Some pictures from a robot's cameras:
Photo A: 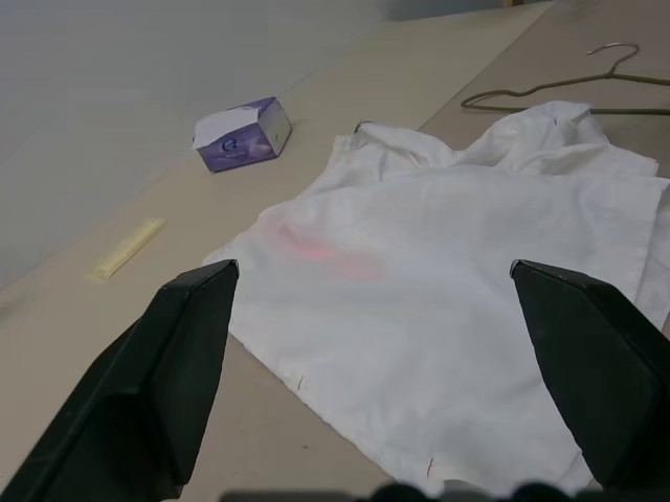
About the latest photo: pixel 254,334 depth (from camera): 0.30 m
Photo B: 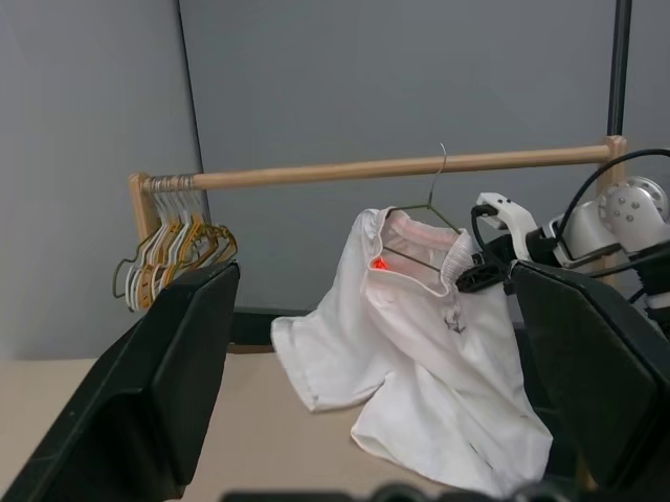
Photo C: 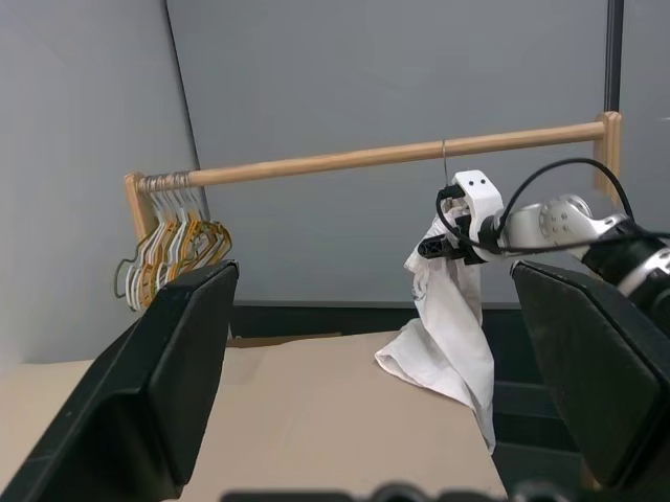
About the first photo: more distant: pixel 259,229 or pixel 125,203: pixel 125,203
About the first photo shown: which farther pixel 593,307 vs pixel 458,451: pixel 458,451
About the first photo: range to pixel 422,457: 0.20 m
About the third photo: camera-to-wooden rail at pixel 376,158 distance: 0.63 m
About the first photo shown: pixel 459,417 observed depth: 0.21 m
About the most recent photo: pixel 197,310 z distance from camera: 0.08 m
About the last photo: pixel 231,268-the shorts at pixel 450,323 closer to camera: pixel 231,268
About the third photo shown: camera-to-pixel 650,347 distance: 0.06 m
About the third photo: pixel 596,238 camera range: 0.36 m
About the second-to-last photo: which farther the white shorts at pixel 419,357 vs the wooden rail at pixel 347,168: the wooden rail
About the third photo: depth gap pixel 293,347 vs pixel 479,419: 0.20 m
